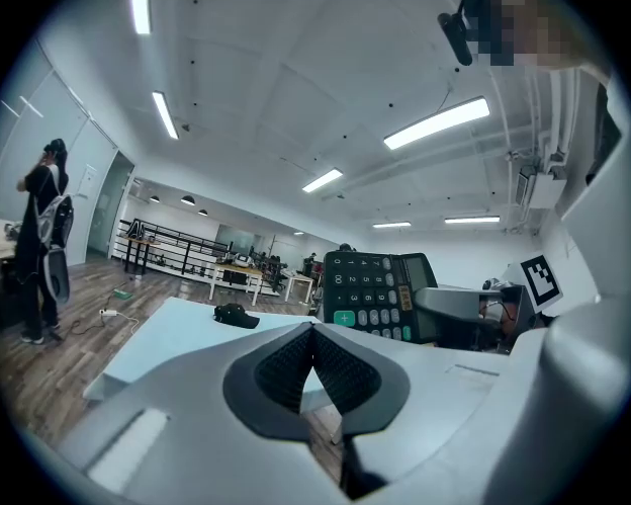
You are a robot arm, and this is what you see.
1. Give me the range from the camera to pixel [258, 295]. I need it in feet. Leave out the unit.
12.9
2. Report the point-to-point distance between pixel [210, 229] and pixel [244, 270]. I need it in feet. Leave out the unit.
15.8
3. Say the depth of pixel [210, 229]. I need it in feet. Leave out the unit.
20.1
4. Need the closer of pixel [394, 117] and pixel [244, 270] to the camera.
pixel [394, 117]
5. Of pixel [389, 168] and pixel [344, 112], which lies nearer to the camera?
pixel [344, 112]
